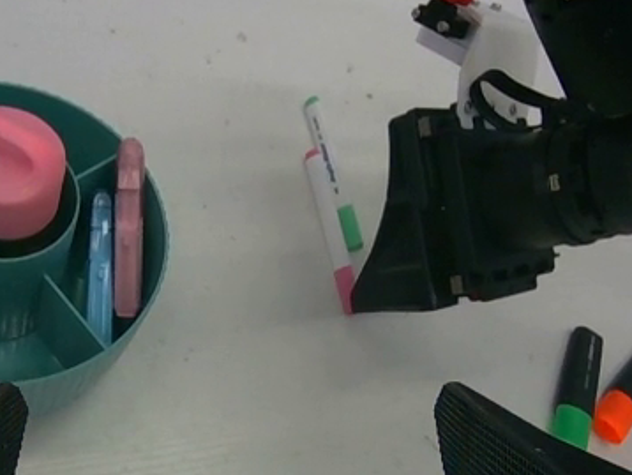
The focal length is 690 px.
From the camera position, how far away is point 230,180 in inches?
18.26

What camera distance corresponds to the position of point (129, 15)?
0.50 metres

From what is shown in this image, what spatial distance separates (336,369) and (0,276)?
0.740 ft

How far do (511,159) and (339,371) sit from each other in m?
0.17

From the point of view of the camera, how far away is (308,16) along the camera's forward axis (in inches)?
22.53

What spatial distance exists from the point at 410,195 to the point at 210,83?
0.21 meters

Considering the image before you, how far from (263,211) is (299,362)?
107 mm

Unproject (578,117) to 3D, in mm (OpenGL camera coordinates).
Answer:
(109, 49, -303)

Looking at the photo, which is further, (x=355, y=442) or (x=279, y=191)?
(x=279, y=191)

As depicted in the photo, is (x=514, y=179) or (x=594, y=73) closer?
(x=594, y=73)

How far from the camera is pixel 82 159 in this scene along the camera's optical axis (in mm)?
348

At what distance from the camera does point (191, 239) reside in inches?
16.96

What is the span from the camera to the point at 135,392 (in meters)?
0.37

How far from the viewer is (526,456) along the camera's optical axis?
0.10 meters

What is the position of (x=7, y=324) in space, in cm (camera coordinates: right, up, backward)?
(-14.3, -4.0, -30.6)

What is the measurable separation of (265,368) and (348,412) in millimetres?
59

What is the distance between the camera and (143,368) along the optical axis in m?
0.38

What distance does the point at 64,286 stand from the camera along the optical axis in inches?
12.79

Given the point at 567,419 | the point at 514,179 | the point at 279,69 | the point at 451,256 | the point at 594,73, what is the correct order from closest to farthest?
the point at 594,73 < the point at 514,179 < the point at 451,256 < the point at 567,419 < the point at 279,69

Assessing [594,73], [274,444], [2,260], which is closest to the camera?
[2,260]

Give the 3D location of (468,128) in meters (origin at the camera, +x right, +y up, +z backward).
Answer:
(0.073, 0.052, -0.346)

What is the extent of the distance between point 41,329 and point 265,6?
1.111 ft

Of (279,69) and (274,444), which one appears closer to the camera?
(274,444)
